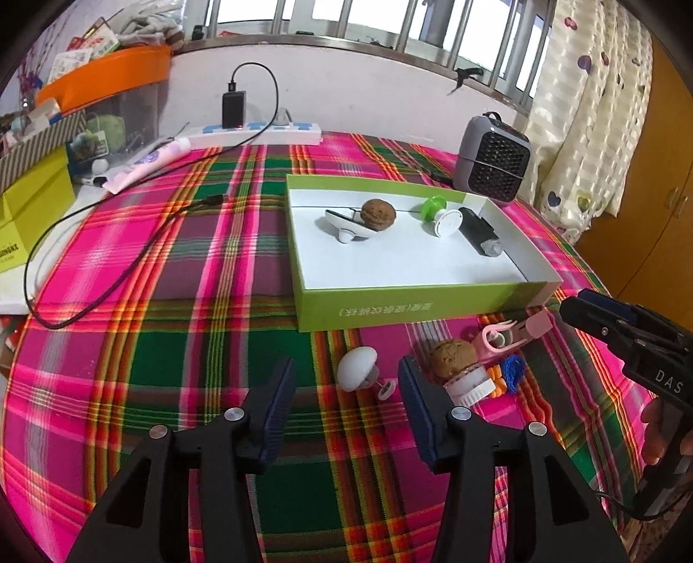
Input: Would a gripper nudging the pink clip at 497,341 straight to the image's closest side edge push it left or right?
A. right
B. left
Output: A. right
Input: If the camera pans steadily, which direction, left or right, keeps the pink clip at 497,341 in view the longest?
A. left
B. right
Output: B. right
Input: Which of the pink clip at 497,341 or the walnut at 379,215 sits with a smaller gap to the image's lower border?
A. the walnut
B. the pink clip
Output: B. the pink clip
